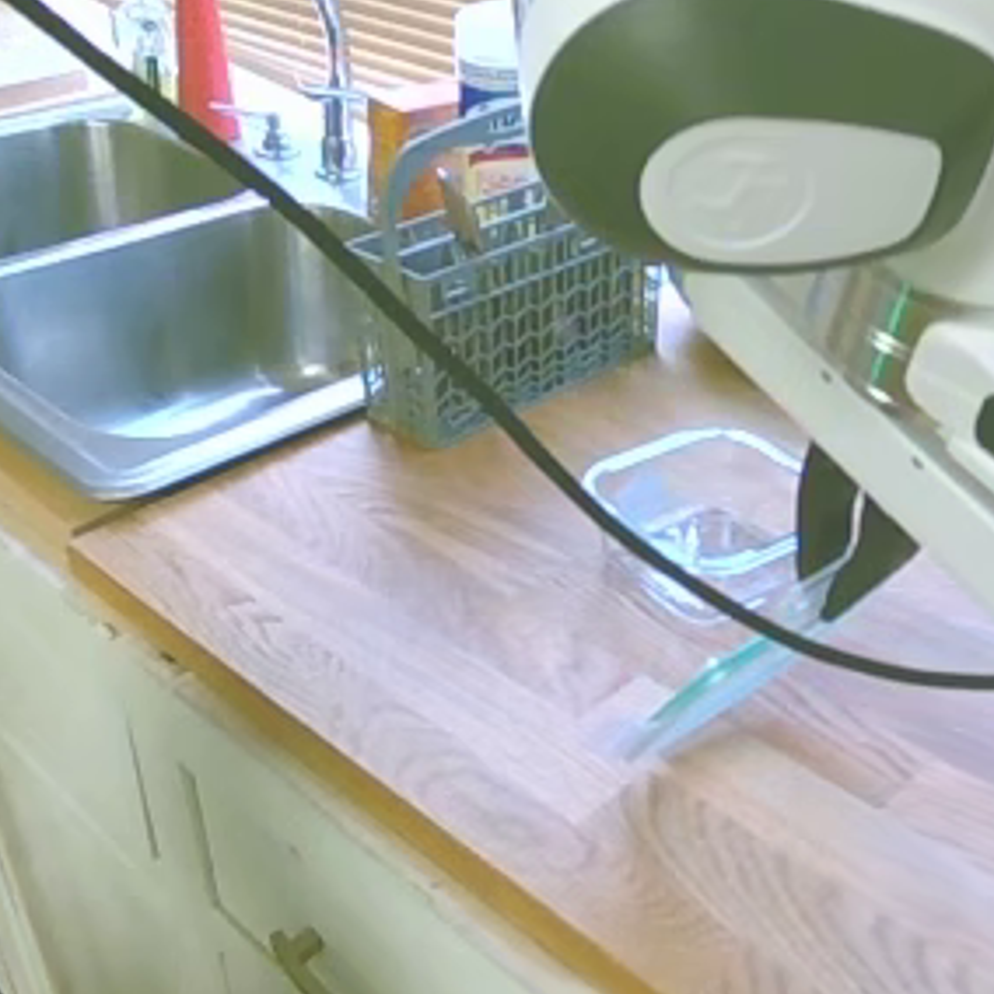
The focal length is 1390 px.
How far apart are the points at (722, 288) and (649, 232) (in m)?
0.18
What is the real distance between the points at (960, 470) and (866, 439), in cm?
4.0
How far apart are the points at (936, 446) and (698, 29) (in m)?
0.20
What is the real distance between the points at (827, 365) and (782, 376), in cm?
2.8
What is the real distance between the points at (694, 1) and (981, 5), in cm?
6.5
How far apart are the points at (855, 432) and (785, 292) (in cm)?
5.4
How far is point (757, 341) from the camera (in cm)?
50.3
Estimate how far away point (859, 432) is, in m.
0.48
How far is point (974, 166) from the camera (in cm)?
32.7
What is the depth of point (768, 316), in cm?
49.1
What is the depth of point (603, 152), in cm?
31.8
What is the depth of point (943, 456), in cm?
44.8
